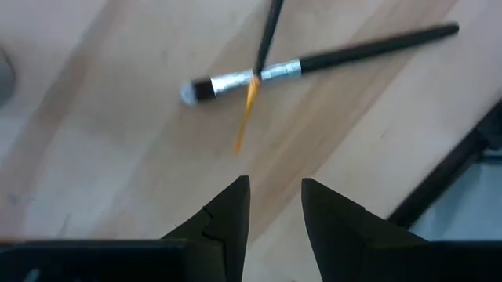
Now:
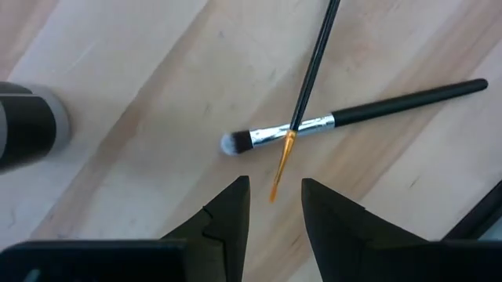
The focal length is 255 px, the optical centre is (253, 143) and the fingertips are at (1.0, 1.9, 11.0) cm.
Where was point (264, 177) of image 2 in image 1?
[229, 128]
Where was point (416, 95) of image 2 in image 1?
[386, 39]
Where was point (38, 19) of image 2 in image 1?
out of view
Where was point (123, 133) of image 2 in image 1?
[70, 83]
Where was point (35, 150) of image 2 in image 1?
out of view
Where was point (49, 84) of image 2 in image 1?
out of view
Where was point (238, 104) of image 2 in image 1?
[198, 50]
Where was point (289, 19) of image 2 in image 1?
out of view
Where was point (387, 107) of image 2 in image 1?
[358, 53]
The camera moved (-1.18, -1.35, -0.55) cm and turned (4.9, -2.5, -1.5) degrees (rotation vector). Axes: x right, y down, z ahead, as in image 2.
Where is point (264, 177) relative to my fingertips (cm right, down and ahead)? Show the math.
Same point in image 1: (229, 128)
Lens distortion: small
With the camera's turn undone = (229, 128) rotated by (-4.9, 2.5, 1.5) degrees = (240, 149)
Parallax in y = 149 − 177 = -28 px
Pixels from centre = 149 − 143 = 6 px
Depth = (focal length × move down − pixels from centre × move ahead) ÷ parallax = (255 × (-1.35) − 6 × (-0.55)) ÷ (-28) = (-344.25 − (-3.3)) ÷ (-28) = -340.95 ÷ (-28) = 12.2 cm
Right of the camera = (x − centre x) × depth ÷ focal length = (264 − 253) × 12.2 ÷ 255 = 0.5 cm
Down from the camera = (y − centre y) × depth ÷ focal length = (177 − 143) × 12.2 ÷ 255 = 1.6 cm
From the fingertips = (right, down, depth) − fingertips = (0.5, 1.6, 12.2) − (1.0, 1.9, 11.0) = (-0.5, -0.3, 1.2) cm
Between the fingers? maybe
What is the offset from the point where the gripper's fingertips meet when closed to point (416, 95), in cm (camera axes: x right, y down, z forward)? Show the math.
Same point in image 1: (386, 39)
Lens distortion: small
With the camera's turn undone = (386, 39) rotated by (-4.9, 2.5, 1.5) degrees = (399, 65)
Parallax in y = 65 − 95 = -30 px
Pixels from centre = 65 − 143 = -78 px
Depth = (focal length × move down − pixels from centre × move ahead) ÷ parallax = (255 × (-1.35) − (-78) × (-0.55)) ÷ (-30) = (-344.25 − 42.9) ÷ (-30) = -387.15 ÷ (-30) = 12.9 cm
Right of the camera = (x − centre x) × depth ÷ focal length = (416 − 253) × 12.9 ÷ 255 = 8.2 cm
Down from the camera = (y − centre y) × depth ÷ focal length = (95 − 143) × 12.9 ÷ 255 = -2.4 cm
From the fingertips = (right, down, depth) − fingertips = (8.2, -2.4, 12.9) − (1.0, 1.9, 11.0) = (7.2, -4.3, 1.9) cm
Between the fingers? no
